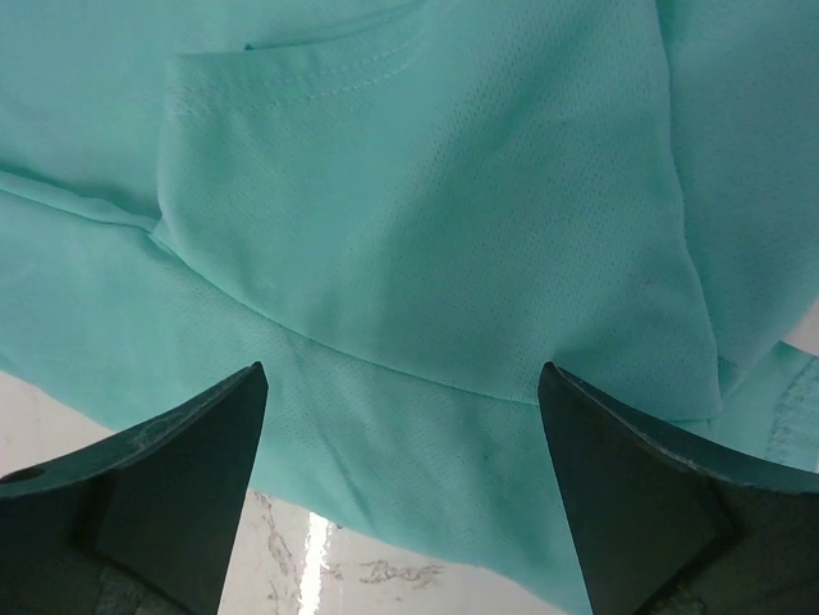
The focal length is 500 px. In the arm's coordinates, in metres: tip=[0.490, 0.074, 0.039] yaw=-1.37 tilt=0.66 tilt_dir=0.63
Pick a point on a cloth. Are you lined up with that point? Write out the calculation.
Cloth: pixel (399, 204)
Going straight down, the gripper lands at: (414, 362)
Offset right in the picture ≈ -0.003 m
Offset up in the picture ≈ 0.051 m
Picture right, in the arm's axes = (cos(yaw), sin(yaw)) = (cos(-1.37), sin(-1.37)) = (0.199, -0.980)
Picture up, in the arm's axes = (-sin(yaw), cos(yaw)) = (0.980, 0.199)
Move = offset right · picture right + offset up · picture up = -0.003 · (0.199, -0.980) + 0.051 · (0.980, 0.199) = (0.049, 0.013) m
Goal = tip + move = (0.490, 0.074) + (0.049, 0.013) = (0.539, 0.087) m
Length of the move = √(0.049² + 0.013²) = 0.051 m
Lined up (within 0.02 m)? 0.051 ≥ 0.02, so no
